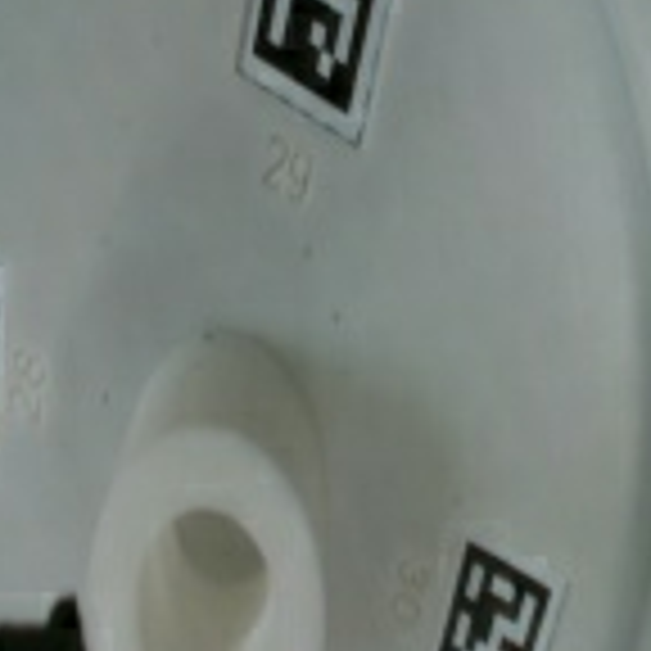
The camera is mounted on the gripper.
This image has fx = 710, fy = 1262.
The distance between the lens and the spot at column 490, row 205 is one hundred forty-three millimetres.
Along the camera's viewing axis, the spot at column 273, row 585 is one hundred thirty millimetres out.
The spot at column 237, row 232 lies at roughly one hundred forty-four millimetres from the camera.
